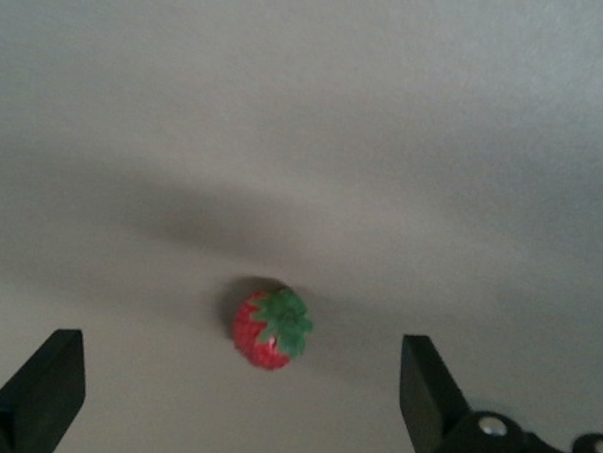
Planning a pinch grasp on the strawberry: how wide is it? Round it. Tell me briefly.
Measured across, the strawberry comes to 3 centimetres.
The strawberry — depth? Round it. Use a full sentence.
The distance from the camera to the strawberry comes out to 22 centimetres.
